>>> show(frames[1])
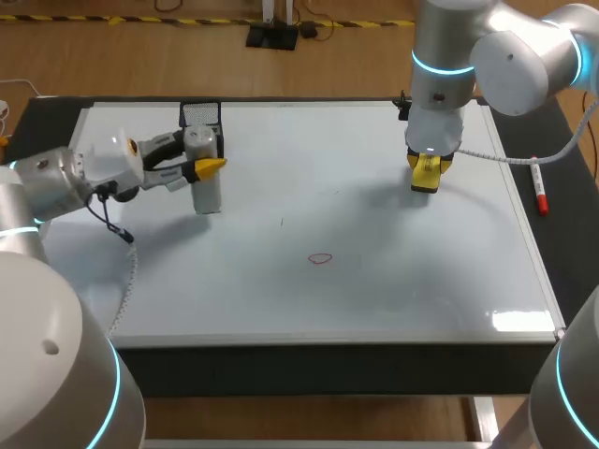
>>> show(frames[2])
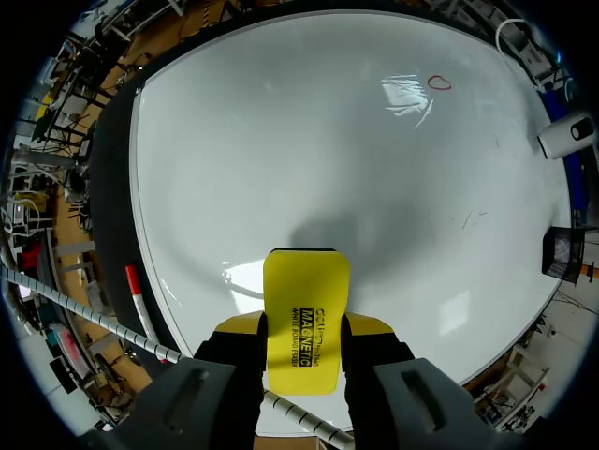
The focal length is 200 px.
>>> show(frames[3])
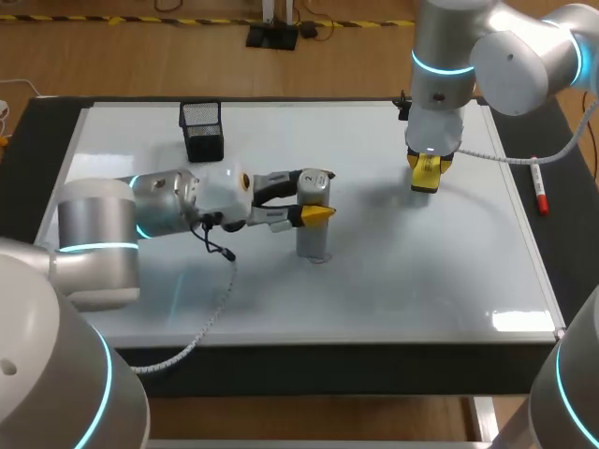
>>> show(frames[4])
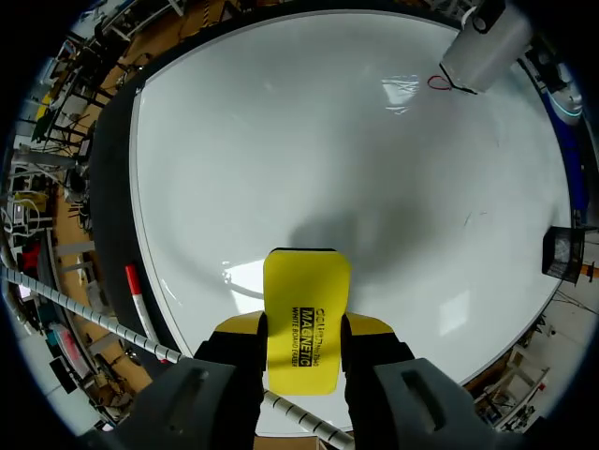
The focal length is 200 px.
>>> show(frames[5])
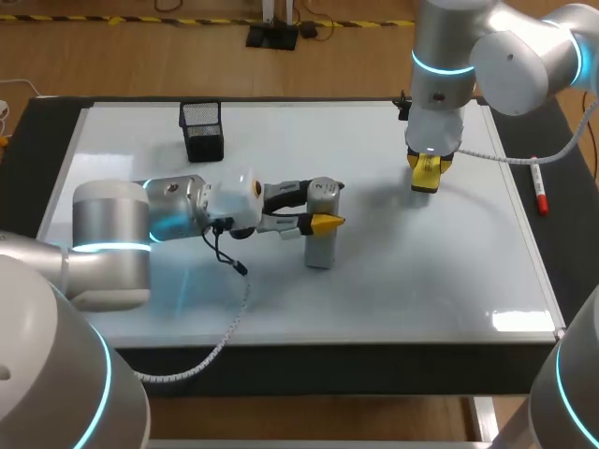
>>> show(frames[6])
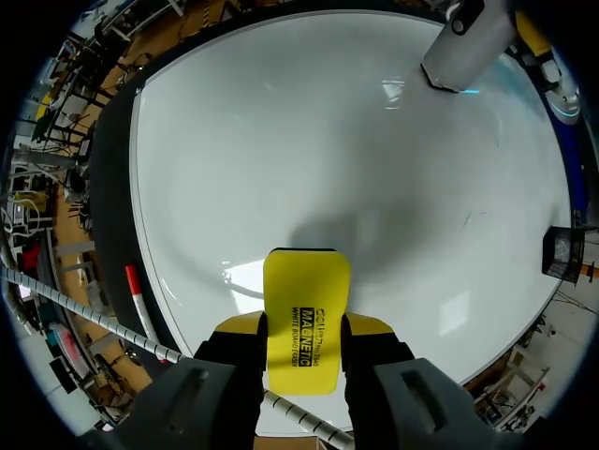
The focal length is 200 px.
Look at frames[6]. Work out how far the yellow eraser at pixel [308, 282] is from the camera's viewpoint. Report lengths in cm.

About 9.6 centimeters.

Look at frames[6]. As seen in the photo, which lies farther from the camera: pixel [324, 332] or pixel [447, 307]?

Pixel [447, 307] is deeper.

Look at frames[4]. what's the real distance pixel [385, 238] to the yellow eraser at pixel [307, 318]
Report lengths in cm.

~9.6 centimeters

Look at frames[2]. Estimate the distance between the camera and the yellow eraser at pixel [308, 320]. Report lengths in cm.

Approximately 9.5 centimeters.

